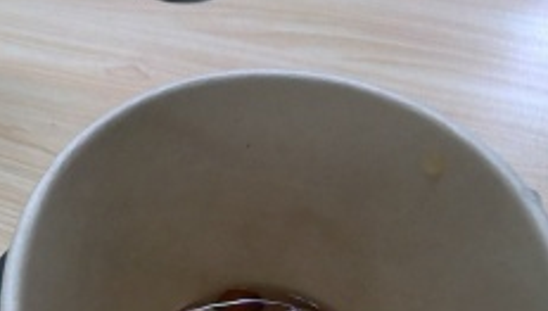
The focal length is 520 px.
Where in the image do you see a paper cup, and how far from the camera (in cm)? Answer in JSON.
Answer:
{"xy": [297, 274], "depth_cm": 12.4}

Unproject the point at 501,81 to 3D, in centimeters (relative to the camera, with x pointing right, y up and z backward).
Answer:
(10.7, 3.4, -26.1)

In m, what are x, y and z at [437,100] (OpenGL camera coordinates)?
(0.073, 0.024, -0.244)

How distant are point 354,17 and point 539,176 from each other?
0.446ft

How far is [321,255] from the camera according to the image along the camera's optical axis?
0.117 meters

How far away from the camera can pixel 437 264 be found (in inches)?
3.62

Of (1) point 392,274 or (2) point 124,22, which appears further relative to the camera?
(2) point 124,22

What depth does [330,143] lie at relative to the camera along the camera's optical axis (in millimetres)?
98

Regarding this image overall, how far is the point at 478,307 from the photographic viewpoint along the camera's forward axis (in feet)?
0.274

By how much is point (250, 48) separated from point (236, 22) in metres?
0.029

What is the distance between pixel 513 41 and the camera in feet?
0.959

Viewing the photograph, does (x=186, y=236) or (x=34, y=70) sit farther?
(x=34, y=70)

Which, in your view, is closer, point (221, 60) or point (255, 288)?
point (255, 288)

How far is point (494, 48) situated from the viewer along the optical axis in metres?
0.285

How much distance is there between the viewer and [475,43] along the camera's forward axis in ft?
0.941

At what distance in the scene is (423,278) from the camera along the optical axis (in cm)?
9.5

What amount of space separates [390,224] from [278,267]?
3.6 cm
